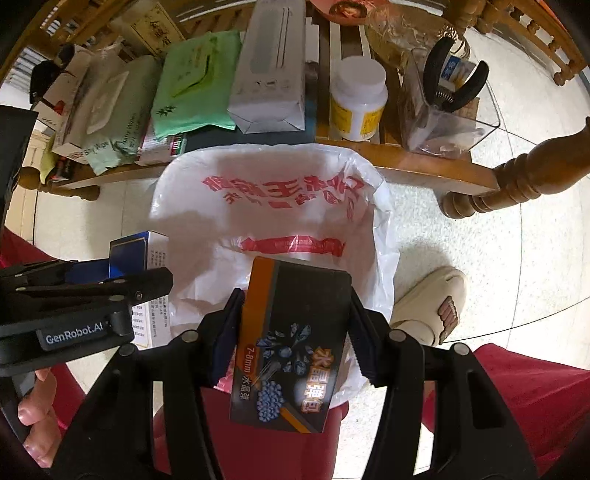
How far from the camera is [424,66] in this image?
13.1 centimetres

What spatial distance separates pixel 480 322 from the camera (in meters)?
0.339

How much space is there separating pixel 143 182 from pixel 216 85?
0.392 meters

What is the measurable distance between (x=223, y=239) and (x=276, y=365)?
0.239 m

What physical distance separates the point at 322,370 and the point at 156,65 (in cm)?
40.1

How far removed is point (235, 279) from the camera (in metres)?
0.349

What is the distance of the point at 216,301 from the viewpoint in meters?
0.314

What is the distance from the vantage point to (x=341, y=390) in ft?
0.523

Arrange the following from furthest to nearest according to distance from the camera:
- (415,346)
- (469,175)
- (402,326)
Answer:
1. (402,326)
2. (469,175)
3. (415,346)

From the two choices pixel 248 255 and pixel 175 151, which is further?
pixel 248 255

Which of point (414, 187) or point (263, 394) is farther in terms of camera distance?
point (414, 187)

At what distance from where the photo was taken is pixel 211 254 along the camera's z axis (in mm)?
289

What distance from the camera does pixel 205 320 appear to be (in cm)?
8.5

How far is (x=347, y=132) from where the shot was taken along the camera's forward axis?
0.199m

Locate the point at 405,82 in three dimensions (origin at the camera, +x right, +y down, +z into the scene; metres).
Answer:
(0.107, -0.151, 0.164)

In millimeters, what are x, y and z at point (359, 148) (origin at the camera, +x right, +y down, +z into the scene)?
(66, -91, 216)

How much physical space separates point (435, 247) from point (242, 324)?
388mm
